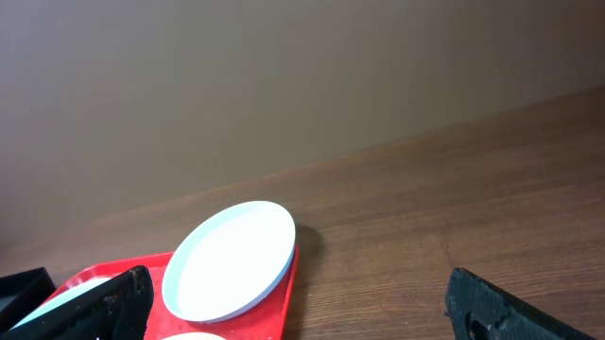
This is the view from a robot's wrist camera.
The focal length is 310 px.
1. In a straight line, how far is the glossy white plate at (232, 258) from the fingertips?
Approximately 34.5 cm.
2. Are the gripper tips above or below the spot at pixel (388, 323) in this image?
Above.
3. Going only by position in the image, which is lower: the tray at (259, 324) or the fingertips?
The tray at (259, 324).
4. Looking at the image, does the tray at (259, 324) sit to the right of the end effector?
No.
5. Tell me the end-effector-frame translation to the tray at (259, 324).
4.2 cm to the left, 20.3 cm down, 14.6 cm forward.
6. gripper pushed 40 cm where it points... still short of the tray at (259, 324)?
No.
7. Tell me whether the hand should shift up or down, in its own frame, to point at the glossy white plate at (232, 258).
Down.
